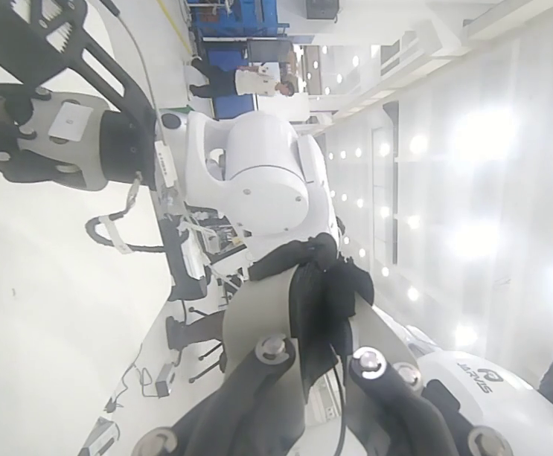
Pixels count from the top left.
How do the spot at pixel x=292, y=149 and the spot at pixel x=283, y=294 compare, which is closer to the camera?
spot at pixel x=283, y=294
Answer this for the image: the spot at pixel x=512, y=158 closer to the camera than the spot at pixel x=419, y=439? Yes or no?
No.
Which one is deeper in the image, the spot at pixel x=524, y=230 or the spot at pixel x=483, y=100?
spot at pixel x=483, y=100
